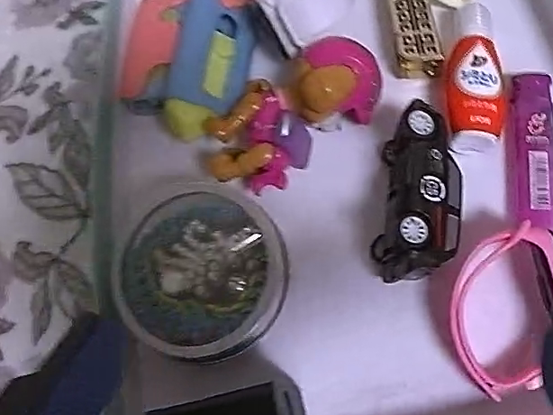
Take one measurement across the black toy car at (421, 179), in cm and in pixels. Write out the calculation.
True size ≈ 6.7 cm
Edges: (411, 277), (430, 106)
Size in pixels = √((430 - 411)² + (277 - 106)²) = 172 px
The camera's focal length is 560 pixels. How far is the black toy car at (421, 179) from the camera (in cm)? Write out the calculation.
Distance = focal length × true size / size in pixels = 560 × 6.7 / 172 = 21.8 cm
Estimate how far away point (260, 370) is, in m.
0.211
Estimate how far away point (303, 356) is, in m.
0.212
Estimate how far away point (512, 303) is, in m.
0.211
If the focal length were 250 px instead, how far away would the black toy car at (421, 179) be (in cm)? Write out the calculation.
Distance = focal length × true size / size in pixels = 250 × 6.7 / 172 = 9.7 cm
